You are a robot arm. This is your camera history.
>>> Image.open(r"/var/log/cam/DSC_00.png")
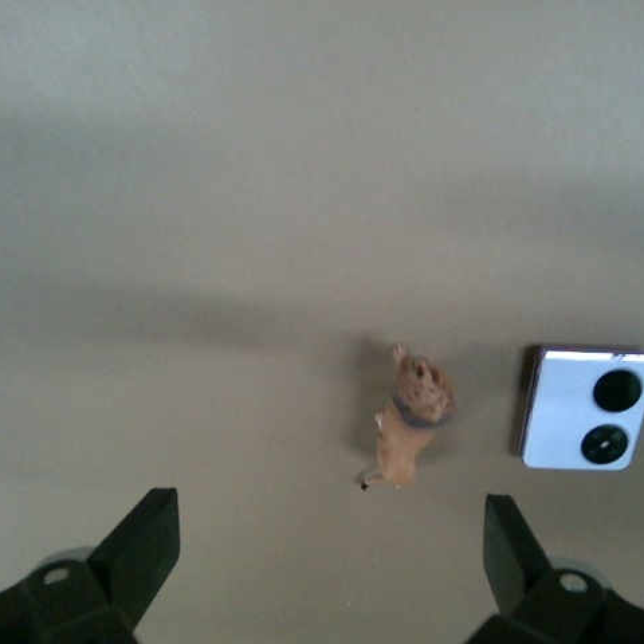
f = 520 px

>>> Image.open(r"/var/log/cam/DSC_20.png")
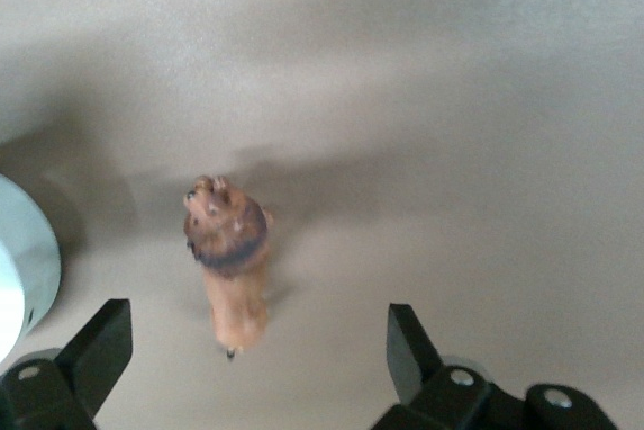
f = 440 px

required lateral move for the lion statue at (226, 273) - left
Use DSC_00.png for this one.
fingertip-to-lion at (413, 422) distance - 11.5 centimetres
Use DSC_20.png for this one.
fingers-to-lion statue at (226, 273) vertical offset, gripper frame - up 1.5 centimetres
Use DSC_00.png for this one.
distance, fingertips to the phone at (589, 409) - 21.9 centimetres
